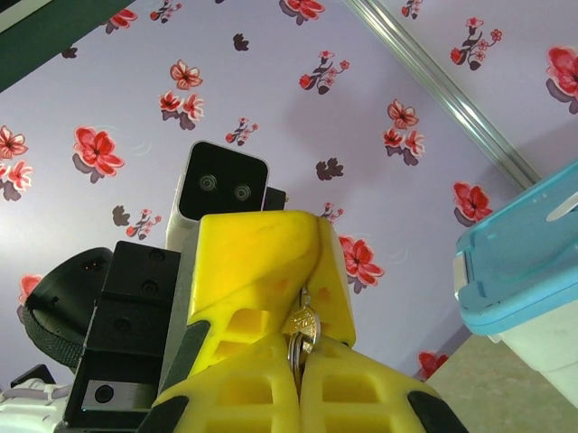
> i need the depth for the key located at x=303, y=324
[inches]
It's 3.5 inches away.
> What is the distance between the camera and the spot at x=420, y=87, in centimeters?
Around 76.2 centimeters.
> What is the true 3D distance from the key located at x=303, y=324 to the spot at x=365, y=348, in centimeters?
About 65.0 centimeters apart.
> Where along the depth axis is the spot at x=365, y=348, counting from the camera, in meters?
Approximately 0.681 meters.
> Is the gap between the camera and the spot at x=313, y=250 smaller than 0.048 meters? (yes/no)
No
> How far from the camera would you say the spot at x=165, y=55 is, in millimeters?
Approximately 729 millimeters.
